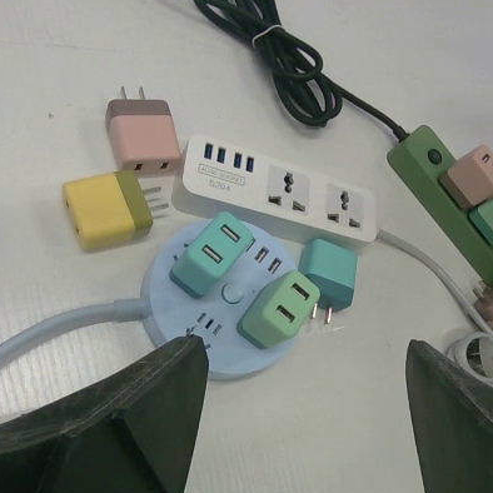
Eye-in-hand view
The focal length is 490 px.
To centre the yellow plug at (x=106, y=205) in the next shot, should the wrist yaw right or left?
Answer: left
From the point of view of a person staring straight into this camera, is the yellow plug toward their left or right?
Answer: right
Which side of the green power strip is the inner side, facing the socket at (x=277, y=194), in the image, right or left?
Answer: left
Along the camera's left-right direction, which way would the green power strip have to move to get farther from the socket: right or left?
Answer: right
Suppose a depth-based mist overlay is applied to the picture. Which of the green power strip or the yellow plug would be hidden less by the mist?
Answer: the yellow plug
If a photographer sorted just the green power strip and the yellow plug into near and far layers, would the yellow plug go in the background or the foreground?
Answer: the foreground
